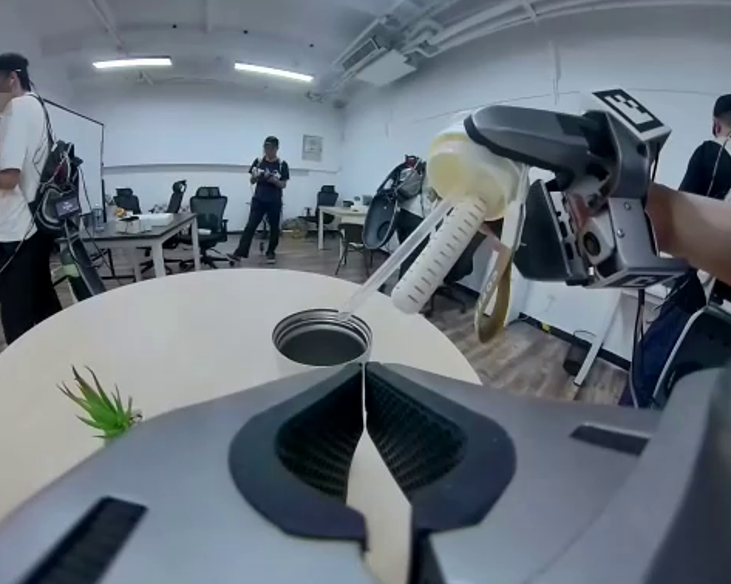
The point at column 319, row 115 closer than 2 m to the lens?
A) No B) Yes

A

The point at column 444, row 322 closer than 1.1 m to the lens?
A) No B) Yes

A

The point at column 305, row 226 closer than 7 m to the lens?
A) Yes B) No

A

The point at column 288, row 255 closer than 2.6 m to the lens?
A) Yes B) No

B

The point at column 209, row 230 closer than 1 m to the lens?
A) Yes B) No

B

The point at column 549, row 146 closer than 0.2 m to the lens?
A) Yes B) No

A

